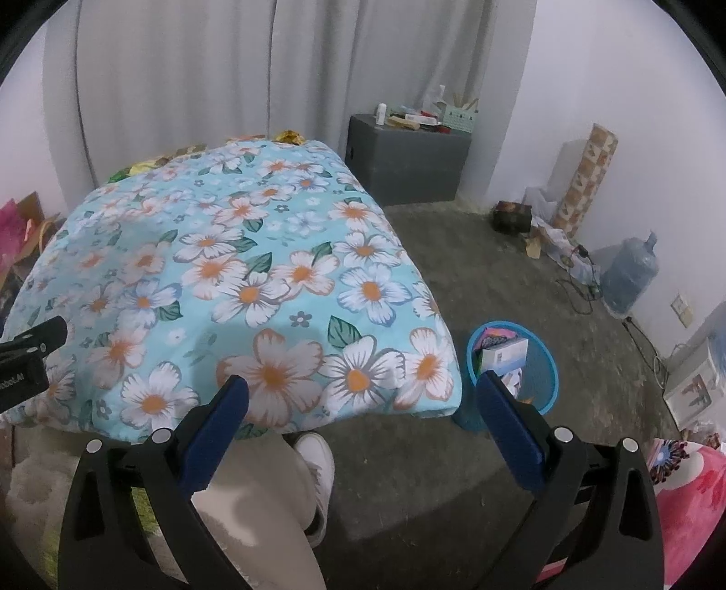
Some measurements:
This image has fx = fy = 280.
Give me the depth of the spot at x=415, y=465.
568 mm
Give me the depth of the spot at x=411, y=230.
1219 mm
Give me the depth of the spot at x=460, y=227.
1301 mm
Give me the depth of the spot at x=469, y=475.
551 mm
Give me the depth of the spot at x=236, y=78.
790 mm
